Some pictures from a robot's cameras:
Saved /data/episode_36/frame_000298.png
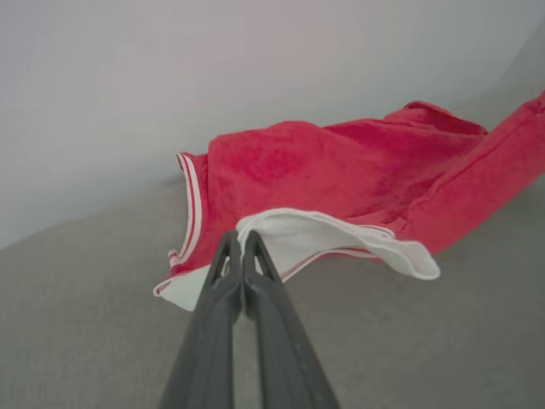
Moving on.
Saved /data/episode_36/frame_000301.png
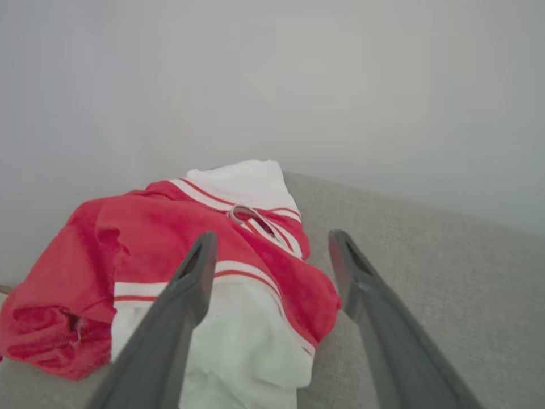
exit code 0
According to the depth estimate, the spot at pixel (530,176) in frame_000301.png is 33.9 cm from the camera.
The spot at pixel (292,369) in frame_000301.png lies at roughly 15.4 cm from the camera.
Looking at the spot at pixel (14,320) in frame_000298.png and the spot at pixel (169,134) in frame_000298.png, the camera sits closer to the spot at pixel (14,320) in frame_000298.png.
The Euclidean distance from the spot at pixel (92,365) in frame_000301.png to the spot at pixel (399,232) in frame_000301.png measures 29.0 cm.
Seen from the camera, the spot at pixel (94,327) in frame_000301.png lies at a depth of 19.8 cm.
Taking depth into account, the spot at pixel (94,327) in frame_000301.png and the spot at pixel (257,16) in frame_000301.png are 36.4 cm apart.
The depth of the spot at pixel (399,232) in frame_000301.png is 29.0 cm.
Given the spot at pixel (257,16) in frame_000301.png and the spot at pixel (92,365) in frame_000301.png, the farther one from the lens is the spot at pixel (257,16) in frame_000301.png.
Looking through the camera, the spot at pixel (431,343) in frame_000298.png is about 23.6 cm away.
